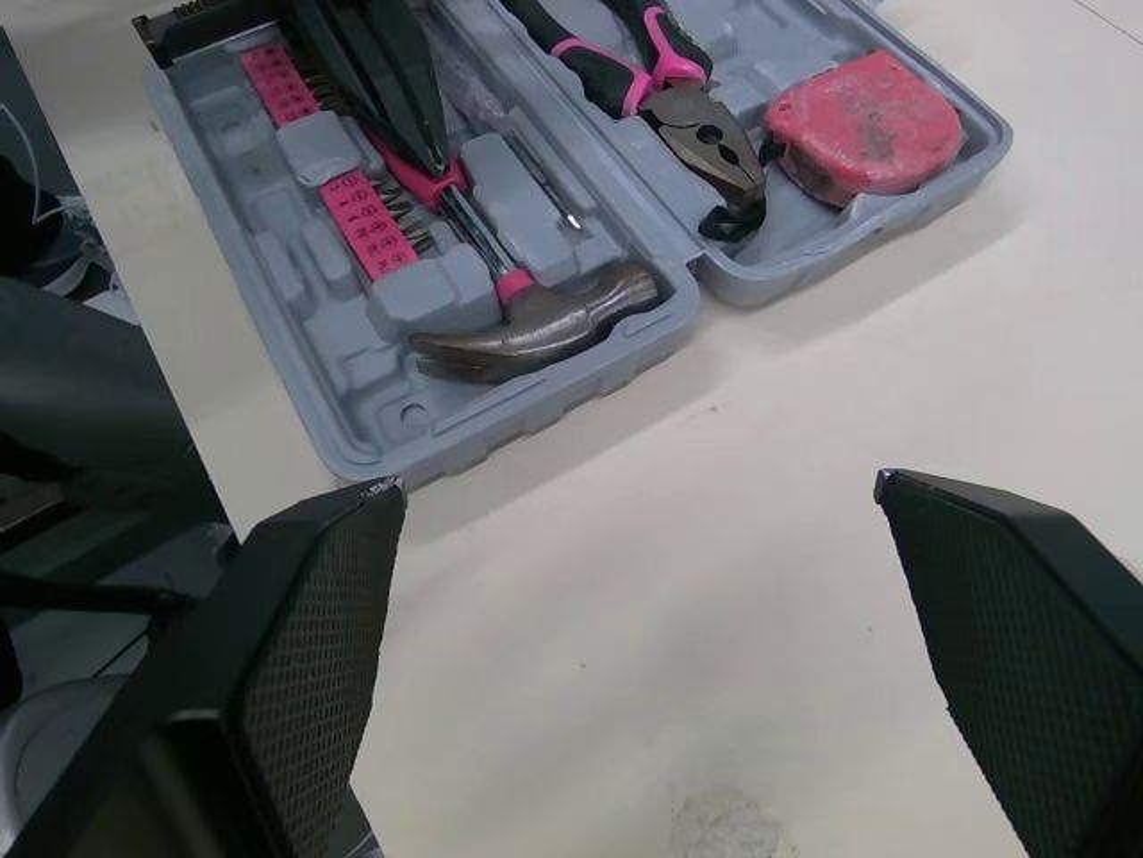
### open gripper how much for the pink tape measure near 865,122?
6.1 cm

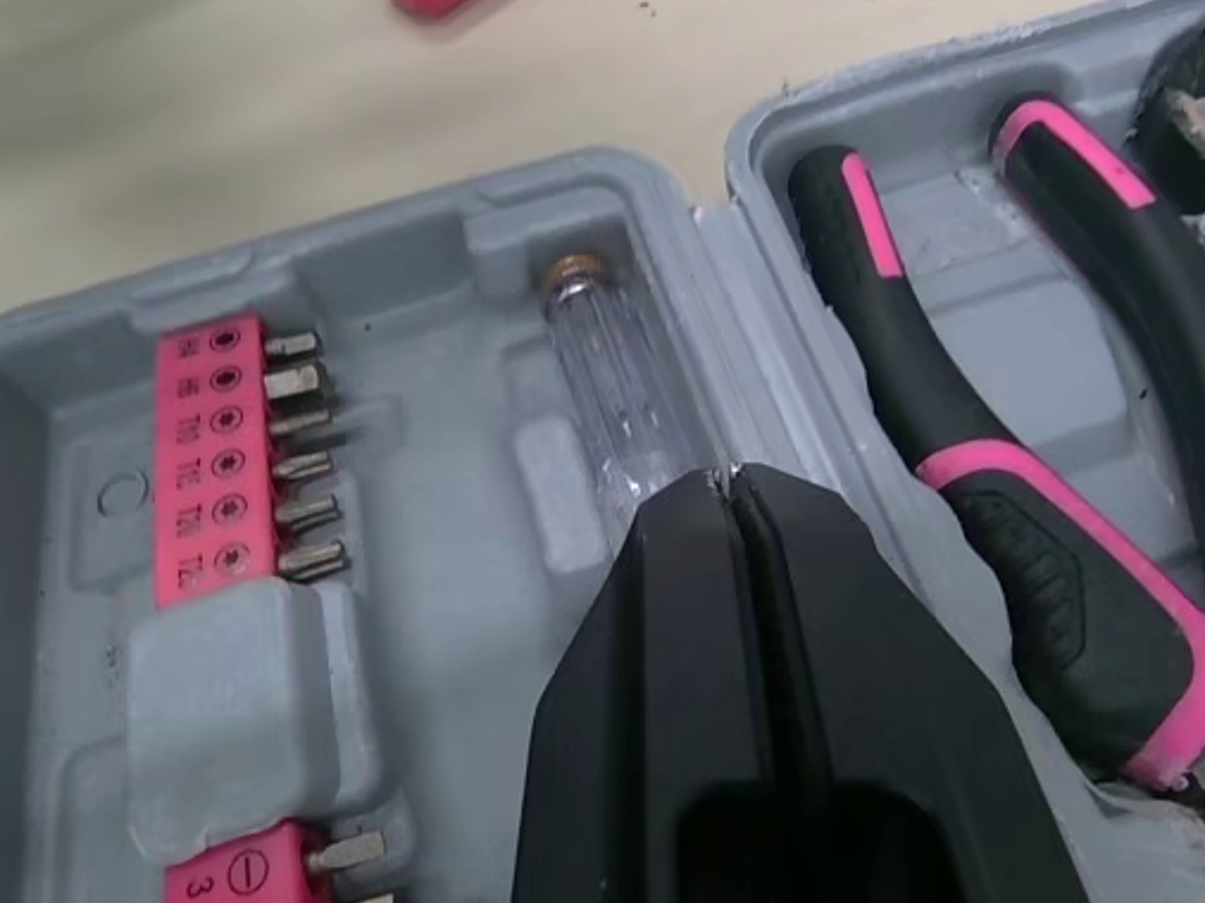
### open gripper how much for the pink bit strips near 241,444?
1.7 cm

